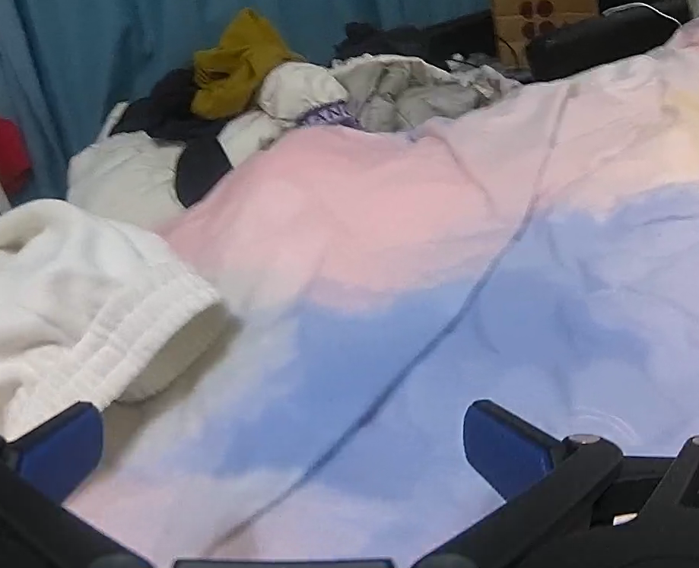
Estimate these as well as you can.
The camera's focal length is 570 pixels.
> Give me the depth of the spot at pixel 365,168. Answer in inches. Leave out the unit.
19.8
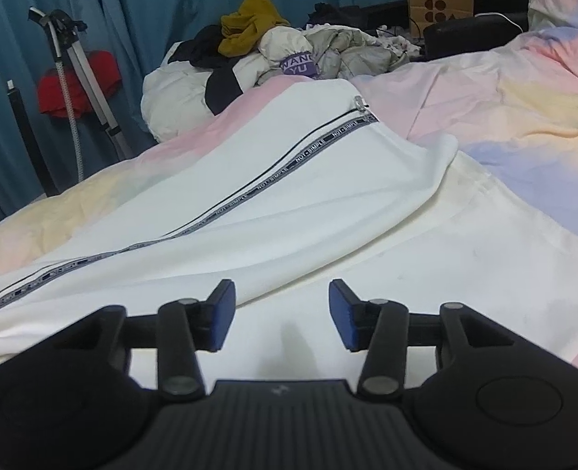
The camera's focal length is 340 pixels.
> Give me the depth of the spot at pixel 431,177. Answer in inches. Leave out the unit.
13.8
